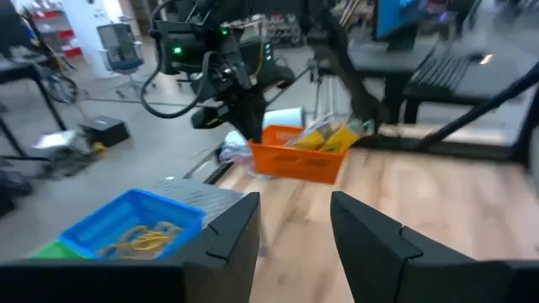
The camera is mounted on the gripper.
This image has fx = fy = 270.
The blue tray seen at (139, 209) — how far ahead of the fingertips along the approach axis?
Answer:
around 26.6 cm
In the end effector's frame, what displacement reaches the green tray seen at (55, 251)?
Answer:
left by 28.4 cm, then down by 17.6 cm, then forward by 18.0 cm
Which way is the blue tray seen at (139, 209) from the gripper, left or right?
Answer:
left
